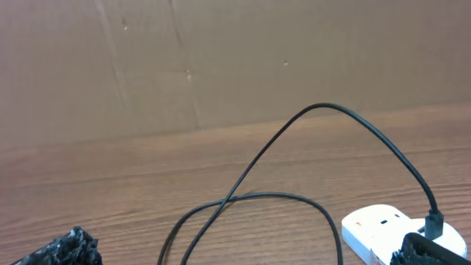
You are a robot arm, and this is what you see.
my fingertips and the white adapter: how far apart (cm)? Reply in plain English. Approximately 24.6 centimetres.
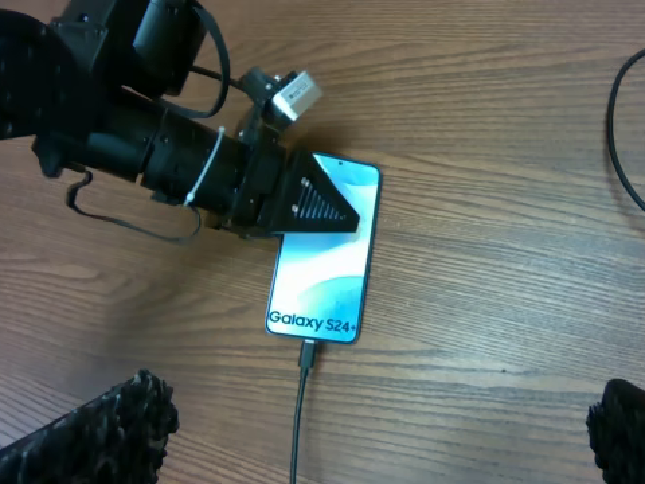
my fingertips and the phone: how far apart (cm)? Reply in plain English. Approximately 27.7 centimetres.
